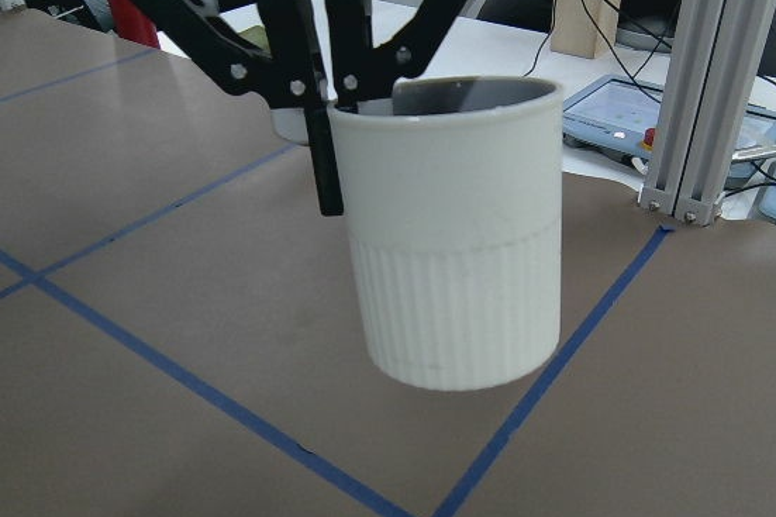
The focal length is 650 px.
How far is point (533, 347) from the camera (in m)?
0.26
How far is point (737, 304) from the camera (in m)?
0.49
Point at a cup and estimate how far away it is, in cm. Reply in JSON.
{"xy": [448, 162], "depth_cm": 21.7}
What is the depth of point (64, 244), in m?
0.56
